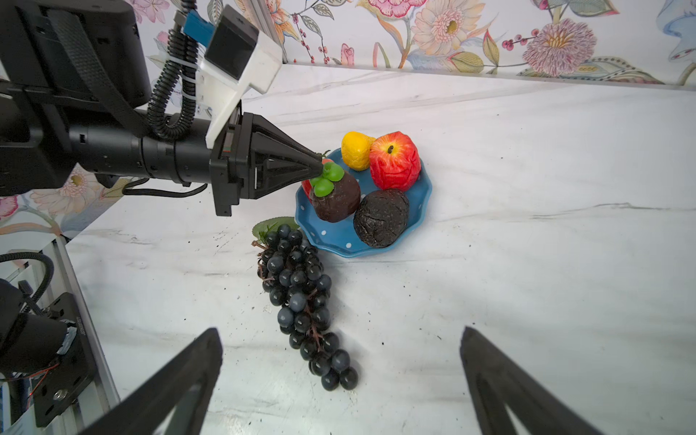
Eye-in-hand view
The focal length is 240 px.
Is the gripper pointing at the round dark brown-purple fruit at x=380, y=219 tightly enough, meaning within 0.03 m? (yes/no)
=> no
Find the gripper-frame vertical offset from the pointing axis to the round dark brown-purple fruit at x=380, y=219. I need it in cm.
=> The TCP, moving up or down in gripper coordinates to center on the round dark brown-purple fruit at x=380, y=219, needs to go 4.2 cm down.
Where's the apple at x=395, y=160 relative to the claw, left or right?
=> I'm going with right.
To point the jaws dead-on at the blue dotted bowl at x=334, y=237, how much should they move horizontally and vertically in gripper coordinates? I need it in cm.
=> The alignment correction needed for the blue dotted bowl at x=334, y=237 in the gripper frame is 1.0 cm left and 9.5 cm down.
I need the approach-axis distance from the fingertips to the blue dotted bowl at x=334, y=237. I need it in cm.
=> Something like 22.1 cm.
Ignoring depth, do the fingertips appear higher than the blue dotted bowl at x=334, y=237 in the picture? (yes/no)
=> No.
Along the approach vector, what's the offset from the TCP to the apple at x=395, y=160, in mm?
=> I'd say 232 mm.
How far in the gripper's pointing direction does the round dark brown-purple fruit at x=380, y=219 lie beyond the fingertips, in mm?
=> The round dark brown-purple fruit at x=380, y=219 is 173 mm ahead.
